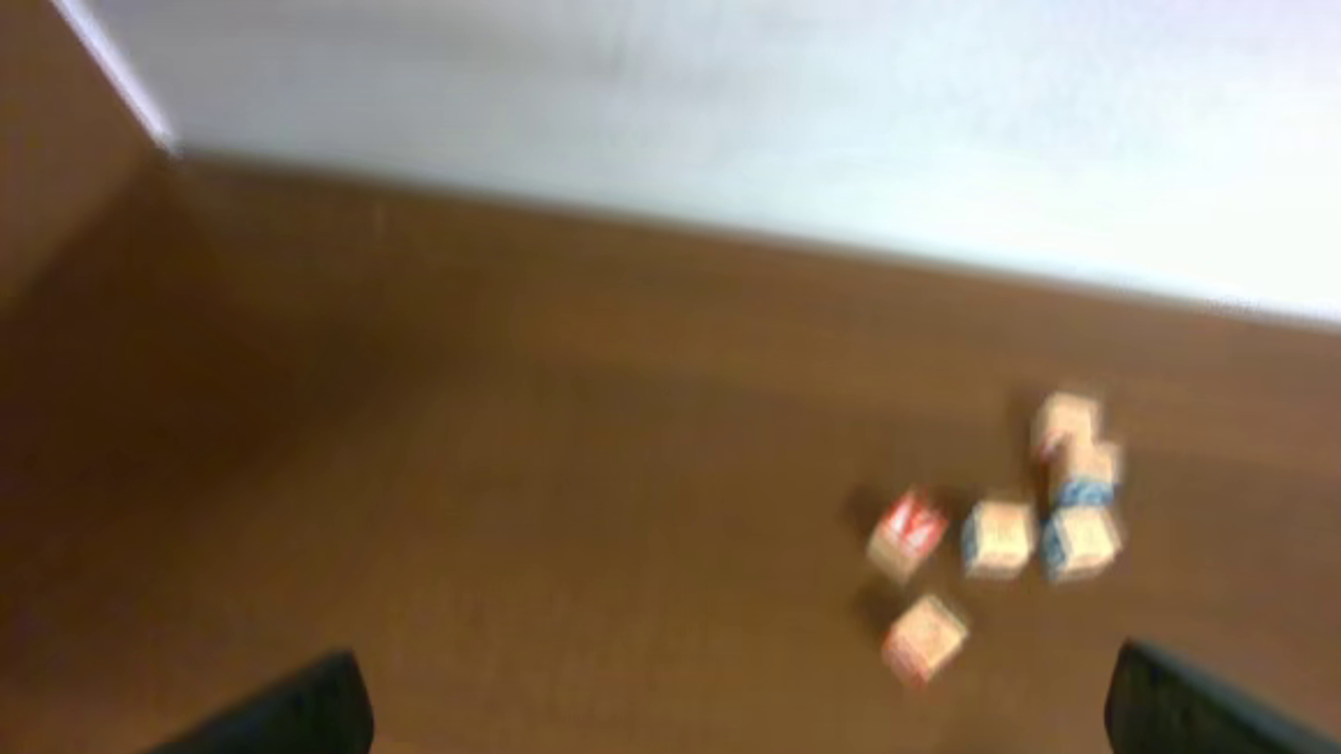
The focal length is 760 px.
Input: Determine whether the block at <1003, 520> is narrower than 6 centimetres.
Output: yes
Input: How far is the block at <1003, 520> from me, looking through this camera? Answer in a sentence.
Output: It's about 45.4 centimetres away.
